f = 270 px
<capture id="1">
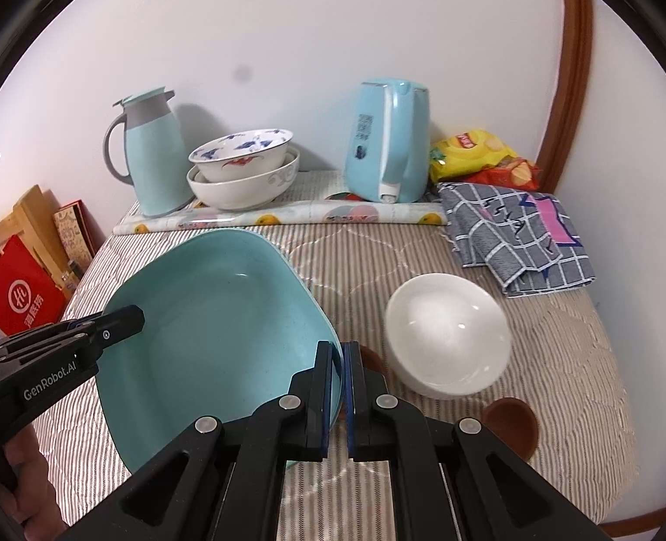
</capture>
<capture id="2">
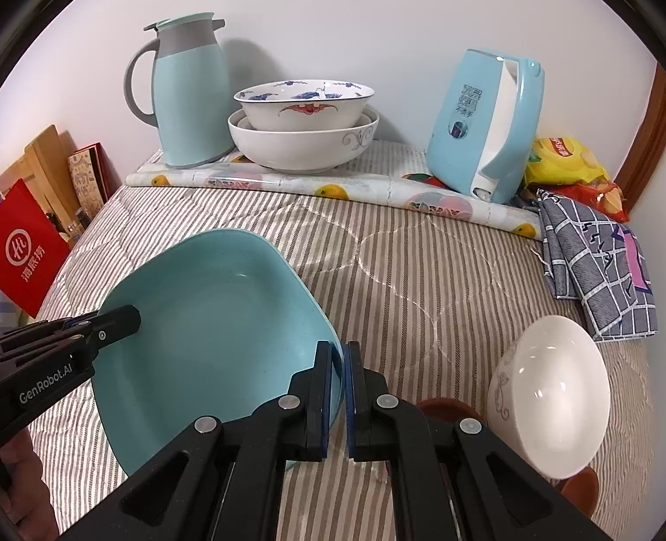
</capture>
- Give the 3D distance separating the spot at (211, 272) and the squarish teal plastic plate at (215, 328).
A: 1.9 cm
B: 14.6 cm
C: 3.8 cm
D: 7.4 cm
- C
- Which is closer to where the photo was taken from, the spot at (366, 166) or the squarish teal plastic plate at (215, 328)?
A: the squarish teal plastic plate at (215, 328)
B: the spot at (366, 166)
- A
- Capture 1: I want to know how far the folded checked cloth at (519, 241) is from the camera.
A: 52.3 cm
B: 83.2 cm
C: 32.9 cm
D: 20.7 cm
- C
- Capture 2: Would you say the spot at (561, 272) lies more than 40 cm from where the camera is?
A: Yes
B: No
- B
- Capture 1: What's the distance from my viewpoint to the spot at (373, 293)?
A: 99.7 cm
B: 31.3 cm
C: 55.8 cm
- B
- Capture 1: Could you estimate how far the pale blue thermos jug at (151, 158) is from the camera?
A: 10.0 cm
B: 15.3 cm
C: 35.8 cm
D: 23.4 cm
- C
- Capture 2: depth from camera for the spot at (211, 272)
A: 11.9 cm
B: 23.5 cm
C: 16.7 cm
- C
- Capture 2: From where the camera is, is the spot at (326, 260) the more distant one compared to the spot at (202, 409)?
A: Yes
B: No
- A
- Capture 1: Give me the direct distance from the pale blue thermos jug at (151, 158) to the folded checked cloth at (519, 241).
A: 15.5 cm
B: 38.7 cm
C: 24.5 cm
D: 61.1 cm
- D
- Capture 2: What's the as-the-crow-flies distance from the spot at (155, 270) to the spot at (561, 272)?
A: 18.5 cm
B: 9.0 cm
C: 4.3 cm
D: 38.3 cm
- D
